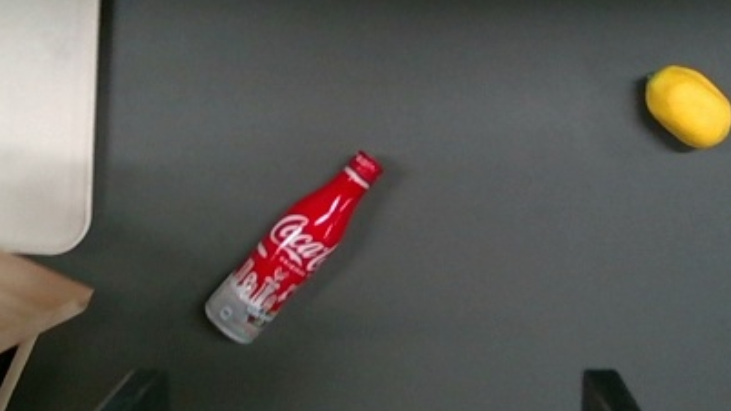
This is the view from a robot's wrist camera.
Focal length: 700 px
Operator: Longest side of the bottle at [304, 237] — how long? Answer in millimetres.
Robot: 190 millimetres.
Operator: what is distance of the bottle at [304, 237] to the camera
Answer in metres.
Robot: 0.578 metres.
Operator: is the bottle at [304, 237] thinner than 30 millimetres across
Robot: No.
